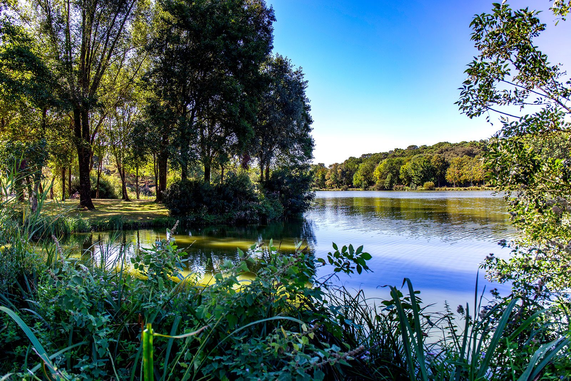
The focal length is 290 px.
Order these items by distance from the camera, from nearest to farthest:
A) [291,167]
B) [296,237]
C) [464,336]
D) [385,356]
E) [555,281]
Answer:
[464,336]
[385,356]
[555,281]
[296,237]
[291,167]

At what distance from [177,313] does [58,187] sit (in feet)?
78.3

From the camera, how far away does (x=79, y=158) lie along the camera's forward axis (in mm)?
14938

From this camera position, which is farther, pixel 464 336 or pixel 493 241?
pixel 493 241

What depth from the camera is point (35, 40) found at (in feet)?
42.8

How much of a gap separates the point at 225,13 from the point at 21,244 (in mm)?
15140

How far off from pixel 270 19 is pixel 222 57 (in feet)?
21.1

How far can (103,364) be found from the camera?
1438mm

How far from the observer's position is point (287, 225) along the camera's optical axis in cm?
1577

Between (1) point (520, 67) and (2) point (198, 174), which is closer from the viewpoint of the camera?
(1) point (520, 67)

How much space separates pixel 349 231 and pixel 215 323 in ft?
39.4

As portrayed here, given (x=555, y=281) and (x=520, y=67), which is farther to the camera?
(x=520, y=67)

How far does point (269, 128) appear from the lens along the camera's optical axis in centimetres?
1947

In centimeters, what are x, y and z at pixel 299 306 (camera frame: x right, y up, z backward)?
(10, -85, -214)

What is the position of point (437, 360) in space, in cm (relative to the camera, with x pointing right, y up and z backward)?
(113, -126, -217)

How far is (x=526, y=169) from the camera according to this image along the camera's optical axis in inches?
125

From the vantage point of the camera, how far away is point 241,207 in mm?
16297

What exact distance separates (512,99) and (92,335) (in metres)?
4.65

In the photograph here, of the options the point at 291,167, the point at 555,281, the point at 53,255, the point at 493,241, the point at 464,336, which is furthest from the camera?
the point at 291,167

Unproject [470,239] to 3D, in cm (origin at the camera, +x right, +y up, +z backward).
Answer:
(653, -172, -1038)

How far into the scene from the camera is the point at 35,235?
6.32 meters

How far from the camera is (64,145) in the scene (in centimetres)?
1432

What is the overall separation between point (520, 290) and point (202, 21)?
16149 millimetres
